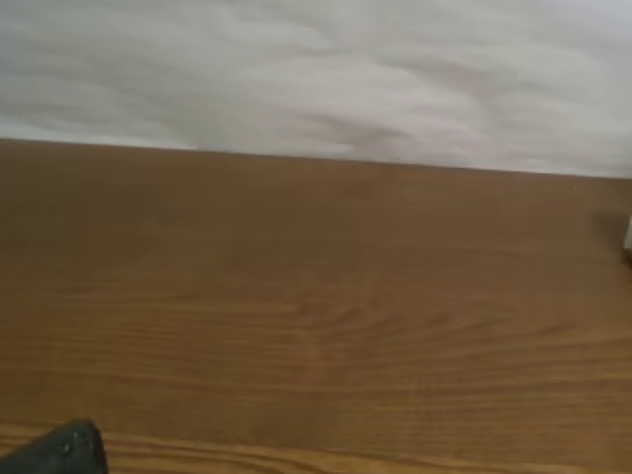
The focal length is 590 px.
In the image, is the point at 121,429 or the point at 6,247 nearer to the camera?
the point at 121,429

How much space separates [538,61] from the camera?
55.4 cm

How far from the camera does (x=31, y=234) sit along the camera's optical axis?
0.518 m

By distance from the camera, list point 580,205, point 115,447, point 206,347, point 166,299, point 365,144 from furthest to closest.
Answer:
point 365,144, point 580,205, point 166,299, point 206,347, point 115,447

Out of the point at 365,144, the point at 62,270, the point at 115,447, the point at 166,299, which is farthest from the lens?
the point at 365,144

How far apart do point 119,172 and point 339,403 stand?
0.389m

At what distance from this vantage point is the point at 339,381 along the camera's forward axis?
356mm

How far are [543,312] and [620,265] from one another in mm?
103

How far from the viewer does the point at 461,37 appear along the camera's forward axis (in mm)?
559

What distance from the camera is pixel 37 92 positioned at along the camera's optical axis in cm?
67.9

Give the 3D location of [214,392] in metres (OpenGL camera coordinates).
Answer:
(-0.058, -0.090, -0.352)

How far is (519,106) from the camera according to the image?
0.579 metres

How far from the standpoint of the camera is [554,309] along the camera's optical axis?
409mm

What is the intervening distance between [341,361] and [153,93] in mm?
409

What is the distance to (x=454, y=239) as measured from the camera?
1.624 feet

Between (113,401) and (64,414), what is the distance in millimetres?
25

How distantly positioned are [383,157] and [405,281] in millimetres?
227

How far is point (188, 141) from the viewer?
67.2 cm

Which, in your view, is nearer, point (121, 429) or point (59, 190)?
point (121, 429)

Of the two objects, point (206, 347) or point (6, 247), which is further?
point (6, 247)

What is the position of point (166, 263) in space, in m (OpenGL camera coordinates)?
(-0.114, -0.021, -0.476)

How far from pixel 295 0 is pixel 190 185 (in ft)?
0.672

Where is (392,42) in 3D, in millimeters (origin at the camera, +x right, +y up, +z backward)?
(76, 190, -575)
